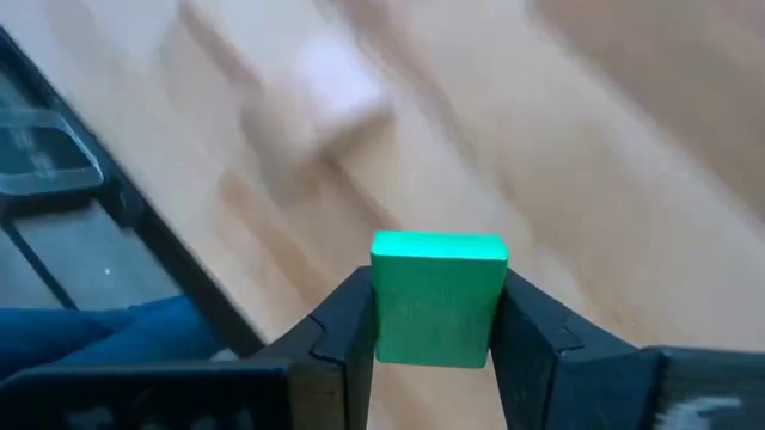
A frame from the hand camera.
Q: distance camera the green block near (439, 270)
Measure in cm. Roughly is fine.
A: About 9cm from the camera.
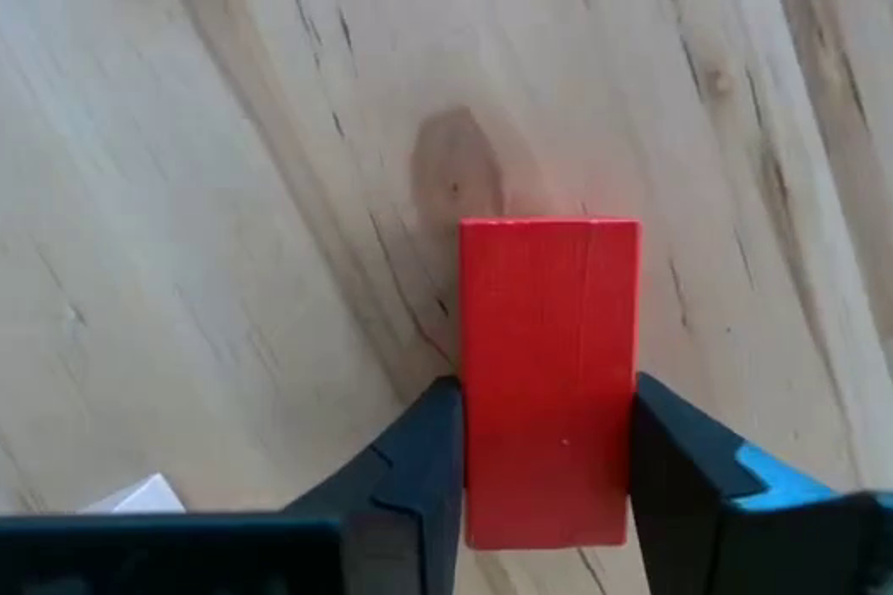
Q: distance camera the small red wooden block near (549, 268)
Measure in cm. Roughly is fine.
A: About 9cm from the camera.
